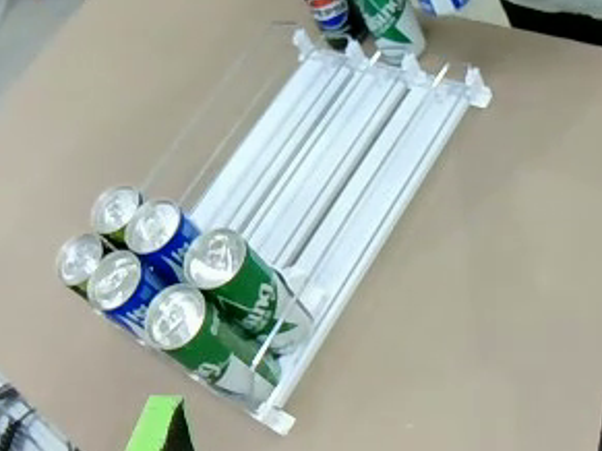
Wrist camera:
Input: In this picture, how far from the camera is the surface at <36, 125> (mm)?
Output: About 1017 mm from the camera.
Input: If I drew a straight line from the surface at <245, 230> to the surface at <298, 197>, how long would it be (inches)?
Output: Straight line: 2.5 in.
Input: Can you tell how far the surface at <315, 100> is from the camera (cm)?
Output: I'd estimate 80.1 cm.
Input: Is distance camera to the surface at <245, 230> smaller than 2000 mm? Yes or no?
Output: Yes.
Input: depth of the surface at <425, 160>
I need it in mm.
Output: About 701 mm from the camera.
